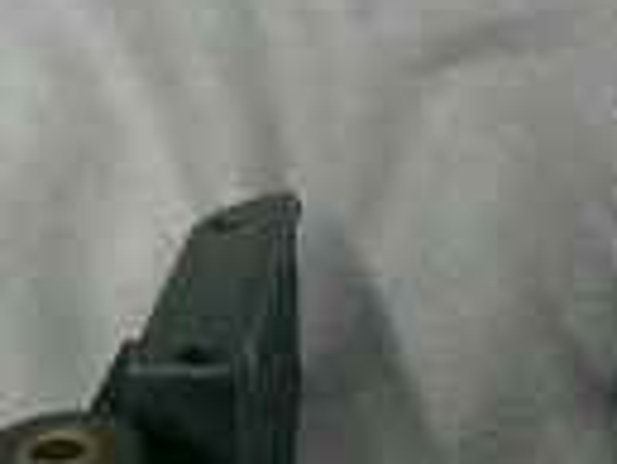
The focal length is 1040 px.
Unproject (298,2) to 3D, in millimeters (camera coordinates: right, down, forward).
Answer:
(-1, -36, 165)

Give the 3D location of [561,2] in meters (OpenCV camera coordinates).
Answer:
(0.039, -0.035, 0.158)

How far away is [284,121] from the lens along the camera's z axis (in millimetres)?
159

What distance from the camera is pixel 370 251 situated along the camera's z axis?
0.15m

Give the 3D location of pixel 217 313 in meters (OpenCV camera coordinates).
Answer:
(-0.007, 0.006, 0.082)

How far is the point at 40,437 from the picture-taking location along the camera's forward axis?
0.240ft

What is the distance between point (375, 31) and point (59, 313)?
0.209ft

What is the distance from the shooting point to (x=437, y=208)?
15.0 cm

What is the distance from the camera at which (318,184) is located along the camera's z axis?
0.15 meters

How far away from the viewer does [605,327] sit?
0.13m

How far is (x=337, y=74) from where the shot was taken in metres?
0.16

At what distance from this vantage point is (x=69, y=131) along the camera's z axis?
16.3 cm

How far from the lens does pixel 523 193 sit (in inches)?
5.86

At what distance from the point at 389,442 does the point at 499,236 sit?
0.03 m

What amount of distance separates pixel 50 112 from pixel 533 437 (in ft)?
0.29

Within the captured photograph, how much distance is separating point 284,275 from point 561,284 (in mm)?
58
